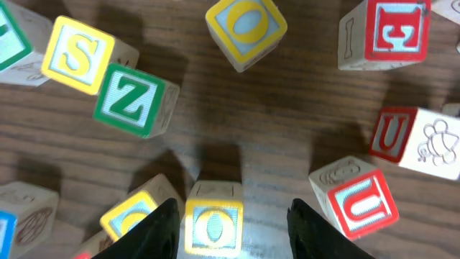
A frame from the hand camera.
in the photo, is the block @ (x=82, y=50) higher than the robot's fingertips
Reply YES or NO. YES
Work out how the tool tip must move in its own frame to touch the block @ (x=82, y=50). left by 71 millimetres / up by 58 millimetres / forward by 45 millimetres
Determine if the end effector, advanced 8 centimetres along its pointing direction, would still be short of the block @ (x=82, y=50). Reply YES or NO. NO
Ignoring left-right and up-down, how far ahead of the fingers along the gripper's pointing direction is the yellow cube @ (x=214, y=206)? 18 millimetres
